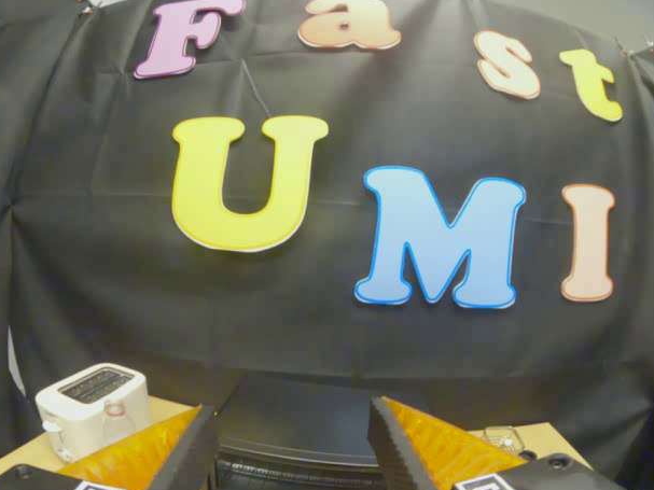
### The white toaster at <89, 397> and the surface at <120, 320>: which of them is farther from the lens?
The surface at <120, 320>.

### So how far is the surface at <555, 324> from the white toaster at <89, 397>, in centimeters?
Around 101.3 cm.

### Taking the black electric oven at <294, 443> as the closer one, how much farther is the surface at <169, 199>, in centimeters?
Around 31.5 cm.

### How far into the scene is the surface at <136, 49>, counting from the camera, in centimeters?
Around 71.8 cm.

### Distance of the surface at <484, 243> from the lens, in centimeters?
Around 69.9 cm.

